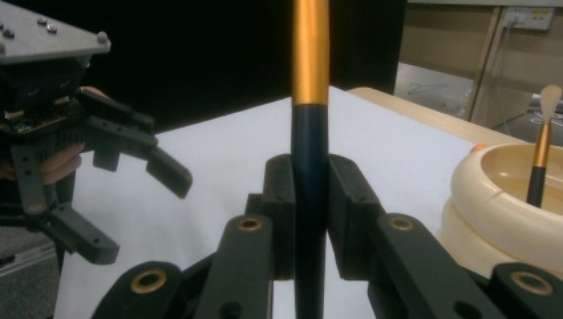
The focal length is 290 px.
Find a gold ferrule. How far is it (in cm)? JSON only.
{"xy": [310, 72], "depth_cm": 8.5}
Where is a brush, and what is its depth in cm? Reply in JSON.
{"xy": [550, 96], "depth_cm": 19.1}
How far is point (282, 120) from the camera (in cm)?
50.9
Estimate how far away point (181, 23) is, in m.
0.648
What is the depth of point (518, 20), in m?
1.241
